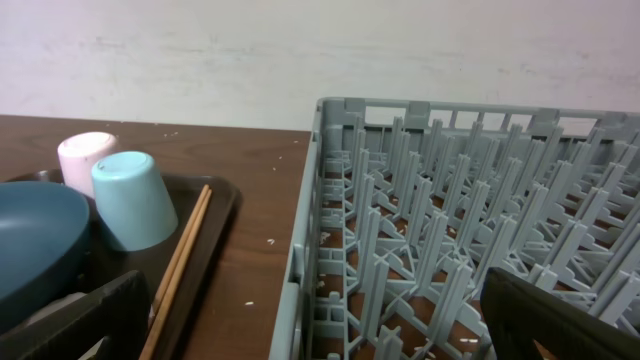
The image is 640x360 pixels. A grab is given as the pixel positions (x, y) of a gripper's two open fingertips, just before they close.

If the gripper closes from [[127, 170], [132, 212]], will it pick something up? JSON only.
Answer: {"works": true}

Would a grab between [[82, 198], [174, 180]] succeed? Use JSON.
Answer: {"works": true}

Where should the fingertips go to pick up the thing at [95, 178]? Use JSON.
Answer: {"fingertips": [[82, 204], [174, 180]]}

